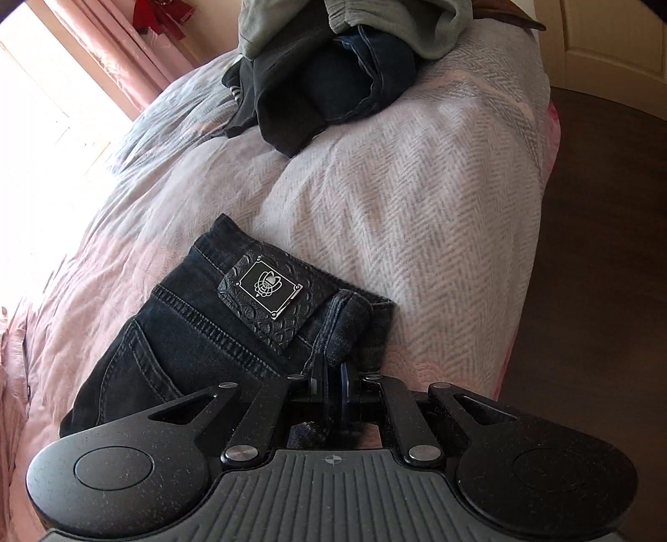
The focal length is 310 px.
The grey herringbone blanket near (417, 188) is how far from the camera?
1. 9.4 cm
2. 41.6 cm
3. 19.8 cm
3. 19.8 cm
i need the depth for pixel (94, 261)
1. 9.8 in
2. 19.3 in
2. 19.3 in
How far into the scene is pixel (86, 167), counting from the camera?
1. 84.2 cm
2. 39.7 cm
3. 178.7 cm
3. 178.7 cm
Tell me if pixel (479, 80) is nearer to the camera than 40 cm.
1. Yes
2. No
1. Yes
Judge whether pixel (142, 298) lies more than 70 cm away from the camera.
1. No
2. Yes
1. No
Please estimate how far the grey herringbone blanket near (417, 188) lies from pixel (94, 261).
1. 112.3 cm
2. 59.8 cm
2. 59.8 cm
